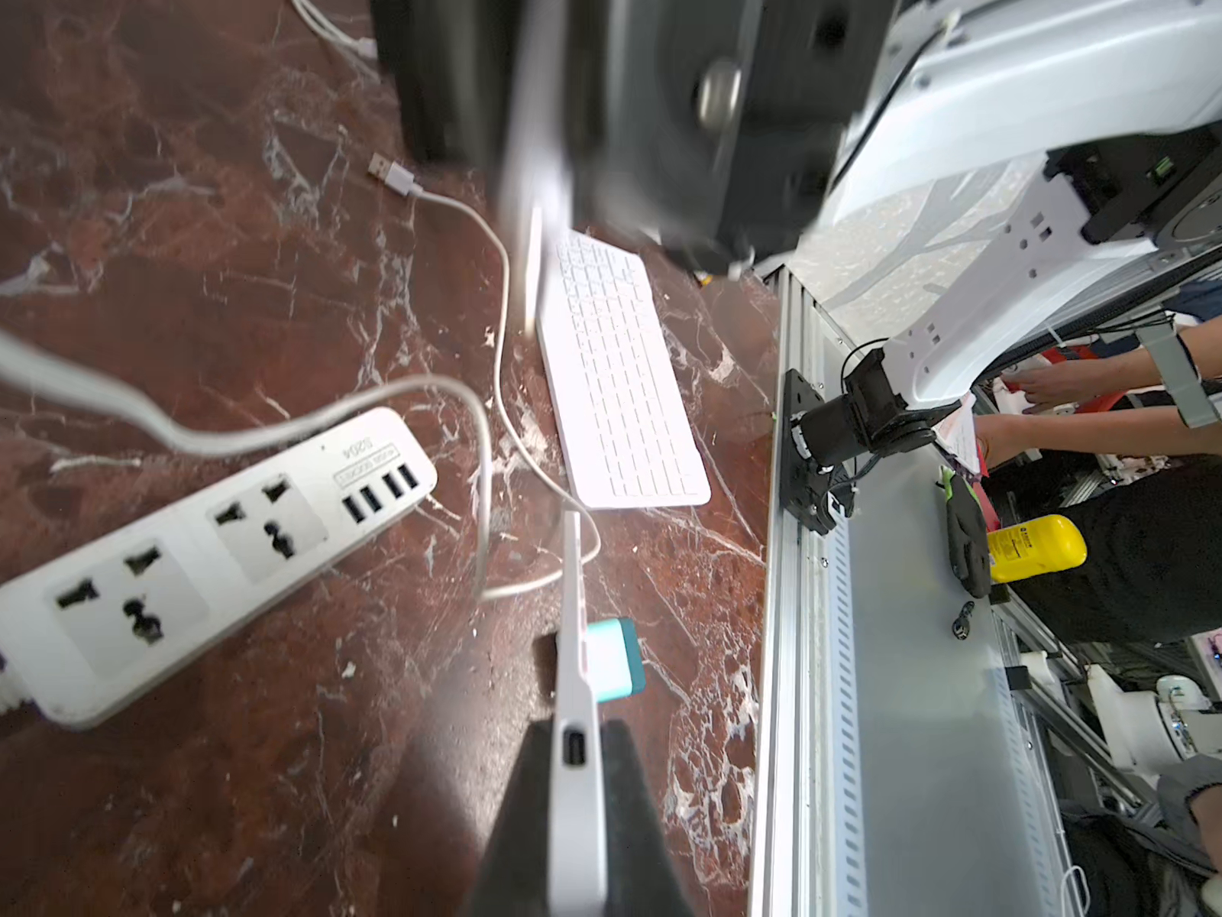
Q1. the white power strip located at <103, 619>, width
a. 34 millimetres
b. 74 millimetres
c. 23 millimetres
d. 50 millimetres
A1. d

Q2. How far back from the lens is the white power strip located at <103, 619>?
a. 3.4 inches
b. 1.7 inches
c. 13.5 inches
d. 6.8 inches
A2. d

